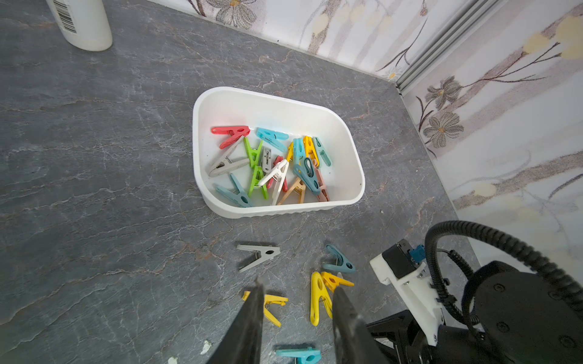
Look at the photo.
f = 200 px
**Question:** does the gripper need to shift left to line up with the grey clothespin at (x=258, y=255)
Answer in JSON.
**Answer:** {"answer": true}

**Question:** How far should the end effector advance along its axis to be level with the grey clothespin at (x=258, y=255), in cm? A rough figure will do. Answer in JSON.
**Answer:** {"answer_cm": 13}

